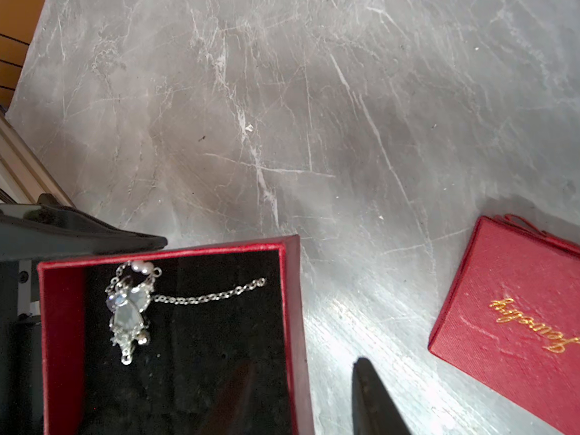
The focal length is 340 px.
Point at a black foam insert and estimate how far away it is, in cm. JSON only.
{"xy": [148, 401], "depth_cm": 10.7}
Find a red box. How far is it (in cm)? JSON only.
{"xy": [549, 309], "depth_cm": 18.5}
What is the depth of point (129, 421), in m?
0.107
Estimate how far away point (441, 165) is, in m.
0.229
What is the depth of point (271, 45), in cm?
29.3
